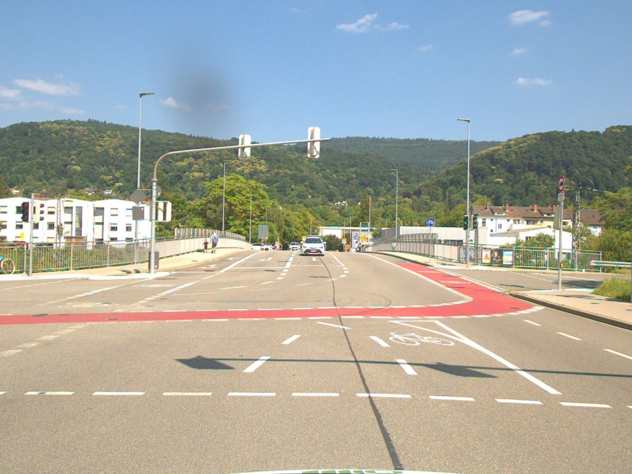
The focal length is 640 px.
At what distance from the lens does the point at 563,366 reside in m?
8.43

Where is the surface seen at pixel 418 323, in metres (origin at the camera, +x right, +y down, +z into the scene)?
(2.02, 1.61, 12.49)

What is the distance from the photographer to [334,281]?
25.1 meters

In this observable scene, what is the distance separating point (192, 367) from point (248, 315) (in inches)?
223

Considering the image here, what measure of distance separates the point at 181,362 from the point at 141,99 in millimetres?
30602

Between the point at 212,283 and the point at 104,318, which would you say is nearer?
the point at 104,318

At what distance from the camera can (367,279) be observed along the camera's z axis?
26.4 m

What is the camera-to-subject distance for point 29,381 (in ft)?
22.9

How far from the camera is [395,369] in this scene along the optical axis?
7771 millimetres

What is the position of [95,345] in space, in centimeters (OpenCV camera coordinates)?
(-321, 151, 932)

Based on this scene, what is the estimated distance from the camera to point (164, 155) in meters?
28.7

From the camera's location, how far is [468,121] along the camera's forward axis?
1669 inches

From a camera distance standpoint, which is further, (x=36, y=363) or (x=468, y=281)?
(x=468, y=281)

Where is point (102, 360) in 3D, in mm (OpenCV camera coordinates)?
(-2676, 1469, 8006)

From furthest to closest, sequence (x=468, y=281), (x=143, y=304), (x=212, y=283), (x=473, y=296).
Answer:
1. (x=468, y=281)
2. (x=212, y=283)
3. (x=473, y=296)
4. (x=143, y=304)

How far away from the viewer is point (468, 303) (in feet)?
56.8

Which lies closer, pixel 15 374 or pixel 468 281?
pixel 15 374

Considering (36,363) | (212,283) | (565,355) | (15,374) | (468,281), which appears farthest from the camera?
(468,281)

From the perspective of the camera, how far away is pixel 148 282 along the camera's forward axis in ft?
76.8

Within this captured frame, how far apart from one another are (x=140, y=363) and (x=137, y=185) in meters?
29.3

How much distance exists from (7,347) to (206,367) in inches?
134

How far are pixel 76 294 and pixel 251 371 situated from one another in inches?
482

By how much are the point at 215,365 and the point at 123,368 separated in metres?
1.09
